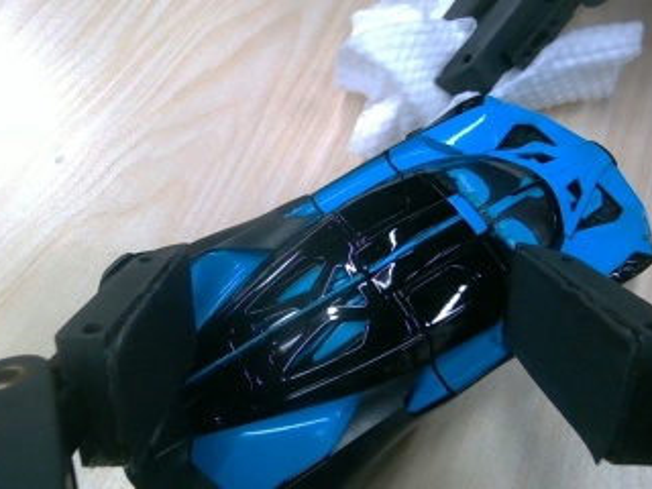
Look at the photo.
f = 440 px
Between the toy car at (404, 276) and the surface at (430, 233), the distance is 0.012 meters.
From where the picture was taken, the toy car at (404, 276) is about 0.098 meters away.
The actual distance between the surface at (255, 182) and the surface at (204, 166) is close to 0.019 meters.
